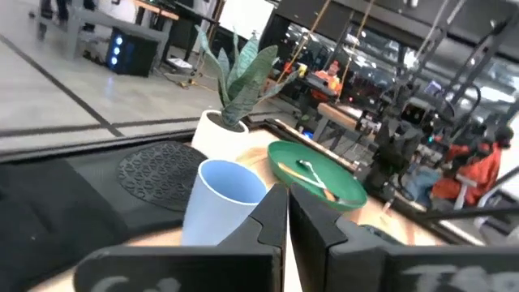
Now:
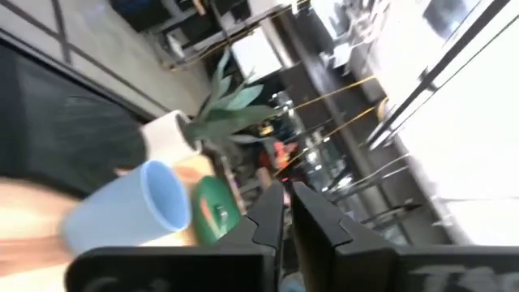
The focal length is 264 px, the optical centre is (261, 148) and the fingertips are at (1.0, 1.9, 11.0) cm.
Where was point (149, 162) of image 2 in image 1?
[201, 167]
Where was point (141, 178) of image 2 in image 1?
[204, 182]
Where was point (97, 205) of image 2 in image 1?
[195, 221]
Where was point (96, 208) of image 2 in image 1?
[196, 223]
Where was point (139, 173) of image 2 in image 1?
[199, 179]
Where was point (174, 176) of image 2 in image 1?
[232, 164]
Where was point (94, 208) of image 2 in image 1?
[195, 224]
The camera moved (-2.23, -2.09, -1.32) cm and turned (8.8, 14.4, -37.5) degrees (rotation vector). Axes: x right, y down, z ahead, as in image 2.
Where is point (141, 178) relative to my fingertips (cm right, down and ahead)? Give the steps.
Same point in image 1: (204, 182)
Lens distortion: small
With the camera's turn undone = (204, 182) rotated by (-8.8, -14.4, 37.5) degrees = (107, 157)
Shift in x = 107 - 141 = -34 px
Pixels from centre = 107 - 261 = -154 px
Depth = (focal length * move right - pixels from centre * move ahead) / shift = (264 * (-2.23) - (-154) * (-1.32)) / (-34) = (-588.72 - 203.28) / (-34) = -792 / (-34) = 23.3 cm
Right of the camera = (x - centre x) * depth / focal length = (141 - 261) * 23.3 / 264 = -10.6 cm
Down from the camera = (y - centre y) * depth / focal length = (178 - 148) * 23.3 / 264 = 2.6 cm
From the fingertips = (right, down, depth) - fingertips = (-10.6, 2.6, 23.3) - (1.0, 1.9, 11.0) = (-11.6, 0.7, 12.3) cm
Between the fingers? no
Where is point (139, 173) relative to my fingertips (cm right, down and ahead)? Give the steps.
Same point in image 1: (199, 179)
Lens distortion: small
With the camera's turn undone = (199, 179) rotated by (-8.8, -14.4, 37.5) degrees = (105, 151)
Shift in x = 105 - 139 = -34 px
Pixels from centre = 105 - 261 = -156 px
Depth = (focal length * move right - pixels from centre * move ahead) / shift = (264 * (-2.23) - (-156) * (-1.32)) / (-34) = (-588.72 - 205.92) / (-34) = -794.64 / (-34) = 23.4 cm
Right of the camera: about -11.0 cm
Down from the camera: about 2.2 cm
From the fingertips = (right, down, depth) - fingertips = (-11.0, 2.2, 23.4) - (1.0, 1.9, 11.0) = (-12.0, 0.3, 12.4) cm
Between the fingers? no
